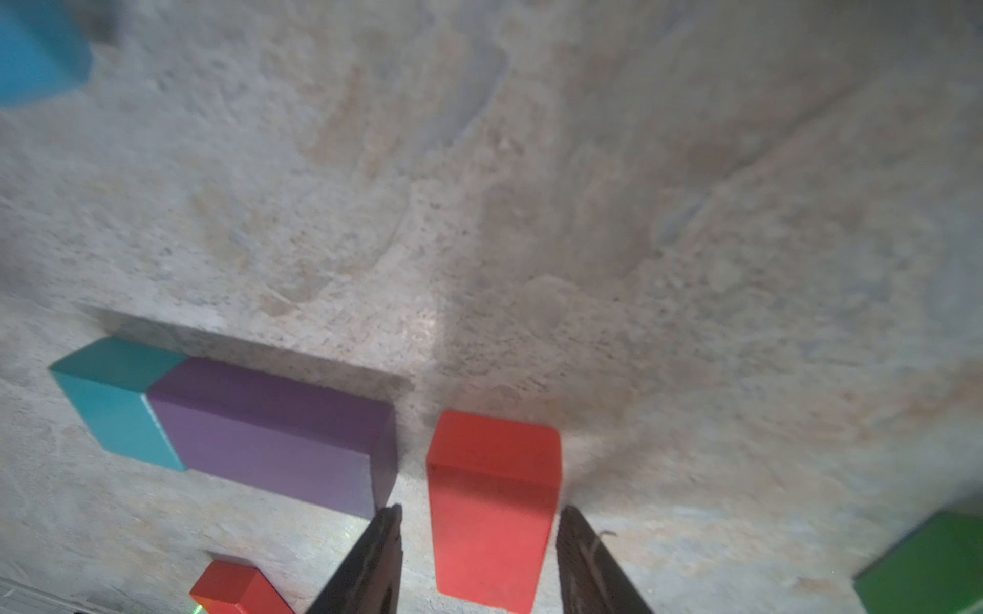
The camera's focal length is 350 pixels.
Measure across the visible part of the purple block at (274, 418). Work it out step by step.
Physical size ≈ 3.1 cm
Edges: (258, 487), (285, 378)
Size in pixels = √((285 − 258)² + (487 − 378)²) = 112 px
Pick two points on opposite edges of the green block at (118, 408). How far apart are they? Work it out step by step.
Physical size ≈ 3.3 cm
Edges: (108, 451), (136, 343)
Size in pixels = √((136 − 108)² + (451 − 343)²) = 112 px
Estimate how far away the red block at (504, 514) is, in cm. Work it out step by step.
Physical size ≈ 2.9 cm
Edges: (430, 502), (551, 523)
Size in pixels = √((551 − 430)² + (523 − 502)²) = 123 px
Depth = focal length × physical size ÷ size in pixels = 350 × 2.9 ÷ 123 = 8.3 cm
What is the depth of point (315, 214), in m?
0.070
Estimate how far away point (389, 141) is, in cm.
6.0
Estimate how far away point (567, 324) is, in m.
0.072
